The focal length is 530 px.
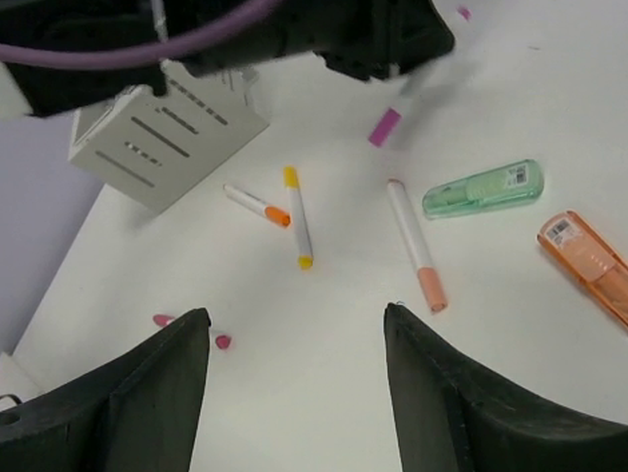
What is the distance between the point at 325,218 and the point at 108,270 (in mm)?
359

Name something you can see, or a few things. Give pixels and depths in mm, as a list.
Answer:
- box [159,139]: 585 mm
- orange-capped pen [255,205]: 527 mm
- yellow-capped pen [297,217]: 480 mm

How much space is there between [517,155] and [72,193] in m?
0.684

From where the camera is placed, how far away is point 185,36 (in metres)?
0.253

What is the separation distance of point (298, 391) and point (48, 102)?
0.256 meters

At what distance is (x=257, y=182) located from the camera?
555 millimetres

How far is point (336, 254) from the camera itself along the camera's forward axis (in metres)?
0.435

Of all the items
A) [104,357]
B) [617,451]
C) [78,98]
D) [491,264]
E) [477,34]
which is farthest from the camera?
[104,357]

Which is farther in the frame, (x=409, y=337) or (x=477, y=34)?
(x=477, y=34)

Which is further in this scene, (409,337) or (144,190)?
(144,190)

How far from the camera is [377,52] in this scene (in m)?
0.324

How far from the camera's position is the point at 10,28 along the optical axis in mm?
245

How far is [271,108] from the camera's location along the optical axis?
600mm

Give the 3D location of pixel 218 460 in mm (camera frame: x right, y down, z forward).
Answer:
(-76, 179, 416)

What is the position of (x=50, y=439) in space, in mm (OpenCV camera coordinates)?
(-31, 24, 62)

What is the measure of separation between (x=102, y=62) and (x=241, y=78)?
1.203 ft

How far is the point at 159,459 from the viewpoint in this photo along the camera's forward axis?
0.100m

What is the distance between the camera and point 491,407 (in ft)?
0.253
